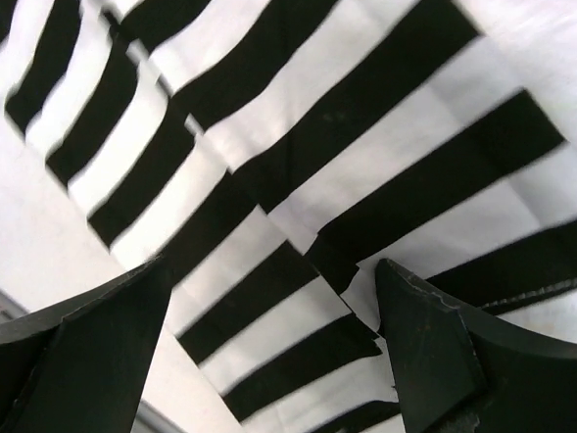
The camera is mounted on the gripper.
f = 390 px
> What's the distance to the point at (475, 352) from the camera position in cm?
7.2 cm.
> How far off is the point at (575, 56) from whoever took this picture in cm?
10.6 cm.
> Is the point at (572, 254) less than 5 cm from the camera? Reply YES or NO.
NO.
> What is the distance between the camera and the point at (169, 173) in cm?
18.2 cm.
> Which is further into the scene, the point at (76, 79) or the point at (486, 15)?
The point at (76, 79).
